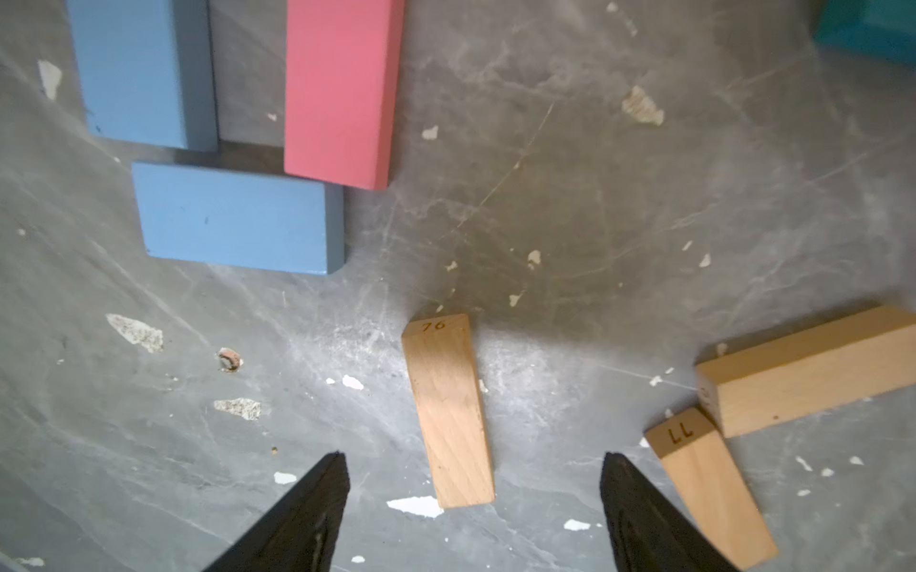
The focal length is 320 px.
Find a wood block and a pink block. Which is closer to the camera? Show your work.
Wood block: pixel (437, 338), depth ≈ 11.7 cm
Pink block: pixel (341, 34), depth ≈ 9.1 cm
Compare the depths: 9.1 < 11.7
Answer: pink block
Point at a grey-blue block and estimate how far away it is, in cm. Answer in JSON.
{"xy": [141, 44], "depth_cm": 9.1}
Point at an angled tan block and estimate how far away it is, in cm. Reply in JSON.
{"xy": [847, 360], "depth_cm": 11.8}
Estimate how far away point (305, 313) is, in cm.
12.9
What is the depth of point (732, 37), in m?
0.103
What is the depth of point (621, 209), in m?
0.118
